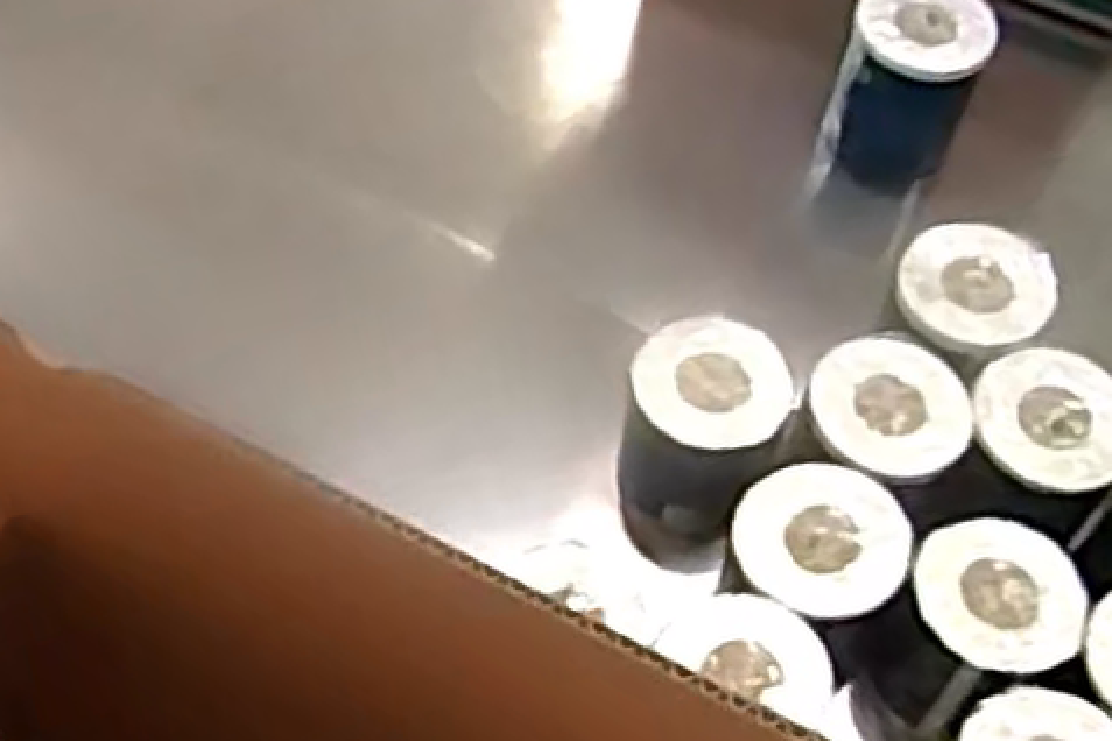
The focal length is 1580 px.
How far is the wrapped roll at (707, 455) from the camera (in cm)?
96.3
